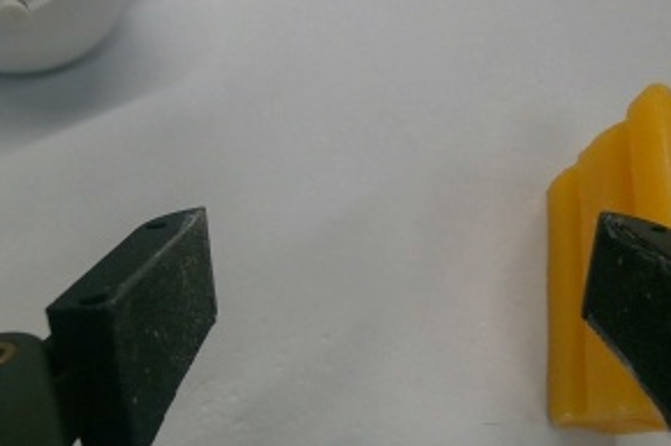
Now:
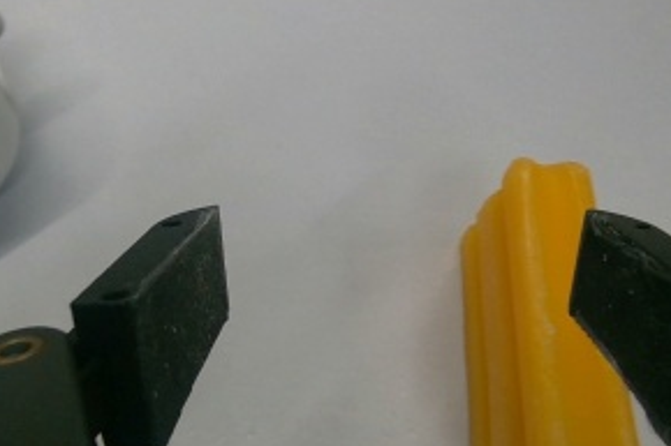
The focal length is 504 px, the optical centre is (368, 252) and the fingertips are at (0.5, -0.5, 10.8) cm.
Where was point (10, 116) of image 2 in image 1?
out of view
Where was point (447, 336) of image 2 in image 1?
[531, 275]
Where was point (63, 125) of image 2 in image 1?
[160, 9]
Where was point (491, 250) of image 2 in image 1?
[603, 184]
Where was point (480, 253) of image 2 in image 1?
[579, 192]
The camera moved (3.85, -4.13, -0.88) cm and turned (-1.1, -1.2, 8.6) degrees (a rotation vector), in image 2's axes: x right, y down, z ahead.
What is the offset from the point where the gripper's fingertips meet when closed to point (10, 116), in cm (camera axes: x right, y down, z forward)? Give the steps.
Same point in image 1: out of view, so can't triangulate
Depth ~ 19.6 cm
Right of the camera ~ -14.1 cm
Down from the camera ~ -5.3 cm
Offset = (right, down, depth) - fingertips = (-14.1, -5.3, 19.6) - (0.5, -0.5, 10.8) = (-14.6, -4.8, 8.8) cm
Is that point where the fingertips would close? no
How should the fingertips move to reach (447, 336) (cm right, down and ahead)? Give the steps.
Same point in image 1: (531, 275)
Lens distortion: small
Corrected for the turn = (531, 275) rotated by (1.1, 1.2, -8.6) degrees = (544, 240)
Parallax in x = 544 - 447 = 97 px
Pixels from centre = 544 - 368 = 176 px
Depth = (focal length * move right - pixels from centre * move ahead) / parallax = (504 * 3.85 - 176 * (-0.88)) / 97 = (1940.4 - (-154.88)) / 97 = 2095.28 / 97 = 21.6 cm
Right of the camera = (x - centre x) * depth / focal length = (447 - 368) * 21.6 / 504 = 3.4 cm
Down from the camera = (y - centre y) * depth / focal length = (336 - 252) * 21.6 / 504 = 3.6 cm
Offset = (right, down, depth) - fingertips = (3.4, 3.6, 21.6) - (0.5, -0.5, 10.8) = (2.9, 4.1, 10.8) cm
Is that point where the fingertips would close? no
